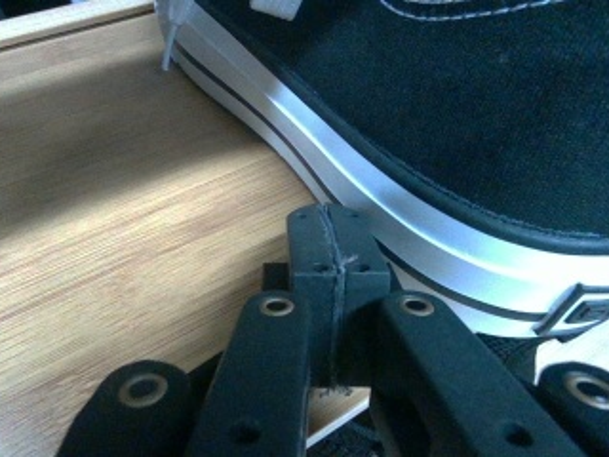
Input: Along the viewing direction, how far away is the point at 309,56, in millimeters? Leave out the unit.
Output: 106
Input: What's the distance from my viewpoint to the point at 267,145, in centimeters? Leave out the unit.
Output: 14.5
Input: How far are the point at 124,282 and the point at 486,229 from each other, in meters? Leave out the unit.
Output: 0.090
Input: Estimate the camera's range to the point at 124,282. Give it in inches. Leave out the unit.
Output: 4.3
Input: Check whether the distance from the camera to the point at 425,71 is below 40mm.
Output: Nope
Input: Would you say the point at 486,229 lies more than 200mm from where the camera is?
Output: Nope
